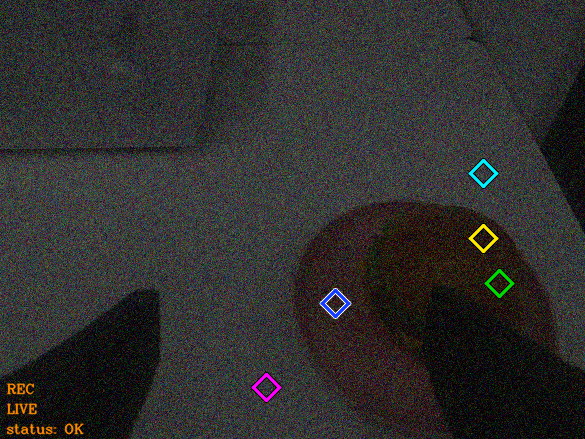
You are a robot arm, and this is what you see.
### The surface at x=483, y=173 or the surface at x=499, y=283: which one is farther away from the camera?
surface at x=483, y=173

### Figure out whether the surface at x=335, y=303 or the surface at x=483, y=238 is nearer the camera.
surface at x=483, y=238

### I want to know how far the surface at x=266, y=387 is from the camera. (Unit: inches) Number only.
14.1

